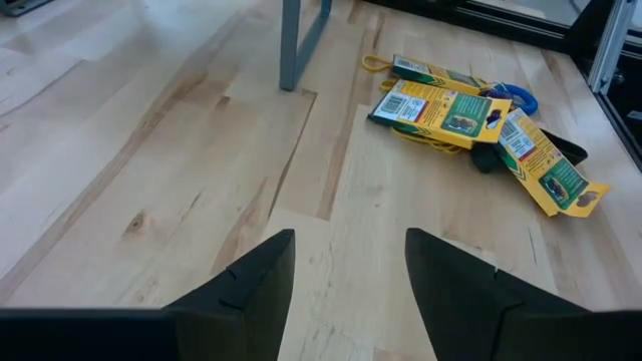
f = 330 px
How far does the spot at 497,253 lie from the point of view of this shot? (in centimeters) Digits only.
25.1
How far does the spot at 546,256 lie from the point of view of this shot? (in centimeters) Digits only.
25.7
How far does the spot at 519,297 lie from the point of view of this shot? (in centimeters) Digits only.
6.2
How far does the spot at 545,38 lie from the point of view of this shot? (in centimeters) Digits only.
51.2
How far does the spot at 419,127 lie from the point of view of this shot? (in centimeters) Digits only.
30.2
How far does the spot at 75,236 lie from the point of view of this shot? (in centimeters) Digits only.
20.6
